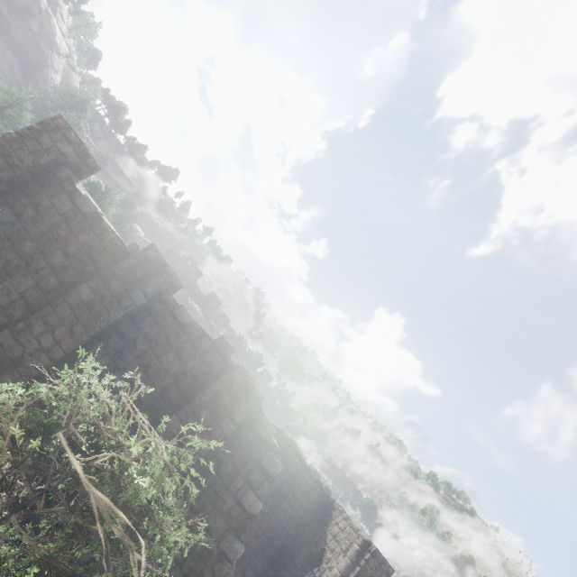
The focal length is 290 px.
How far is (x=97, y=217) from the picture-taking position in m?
8.65

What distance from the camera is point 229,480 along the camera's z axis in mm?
7855

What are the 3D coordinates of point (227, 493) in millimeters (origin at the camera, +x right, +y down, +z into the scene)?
(-1641, 5529, 7777)

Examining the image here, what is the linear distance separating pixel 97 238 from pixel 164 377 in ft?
14.9

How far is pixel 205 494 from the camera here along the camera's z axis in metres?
7.66

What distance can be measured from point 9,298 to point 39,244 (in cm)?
163

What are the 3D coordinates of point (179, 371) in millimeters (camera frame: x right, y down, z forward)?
(-3074, 2360, 8164)

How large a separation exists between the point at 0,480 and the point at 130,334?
679 cm

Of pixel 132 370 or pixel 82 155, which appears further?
pixel 82 155

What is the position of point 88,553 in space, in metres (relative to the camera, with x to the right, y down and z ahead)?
(-4.55, 6.03, 6.58)

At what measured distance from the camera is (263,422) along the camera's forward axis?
27.3ft

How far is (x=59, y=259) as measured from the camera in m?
8.15

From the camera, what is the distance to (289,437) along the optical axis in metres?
17.2

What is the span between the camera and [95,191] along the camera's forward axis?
31.2 metres

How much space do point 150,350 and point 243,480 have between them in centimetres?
445

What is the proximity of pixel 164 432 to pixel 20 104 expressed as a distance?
31.0 metres

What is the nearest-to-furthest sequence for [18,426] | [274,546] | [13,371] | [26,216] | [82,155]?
[18,426] → [13,371] → [26,216] → [82,155] → [274,546]

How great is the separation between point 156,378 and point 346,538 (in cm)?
1314

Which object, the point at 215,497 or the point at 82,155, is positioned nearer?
the point at 215,497

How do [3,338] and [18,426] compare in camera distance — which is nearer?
[18,426]

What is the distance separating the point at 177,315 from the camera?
841cm

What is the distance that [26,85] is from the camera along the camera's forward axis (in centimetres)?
4431

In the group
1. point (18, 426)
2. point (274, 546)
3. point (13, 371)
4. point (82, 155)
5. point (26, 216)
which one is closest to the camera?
point (18, 426)
